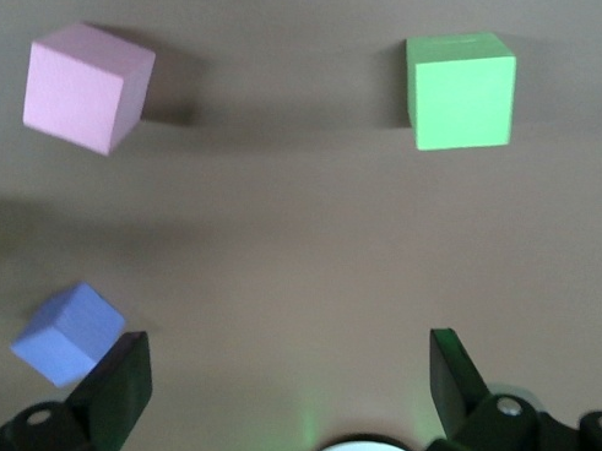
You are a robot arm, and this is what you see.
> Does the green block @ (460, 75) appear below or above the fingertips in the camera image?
Above.
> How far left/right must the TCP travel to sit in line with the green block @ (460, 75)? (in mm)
97mm right.
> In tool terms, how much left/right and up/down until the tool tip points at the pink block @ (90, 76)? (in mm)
136mm left; 99mm up.
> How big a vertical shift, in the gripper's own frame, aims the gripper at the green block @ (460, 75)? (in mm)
99mm up.
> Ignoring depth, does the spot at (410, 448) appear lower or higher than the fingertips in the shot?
Lower.
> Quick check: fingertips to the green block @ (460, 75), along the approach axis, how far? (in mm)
Approximately 139mm.
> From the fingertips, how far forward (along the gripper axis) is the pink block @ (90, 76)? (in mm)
Approximately 150mm.
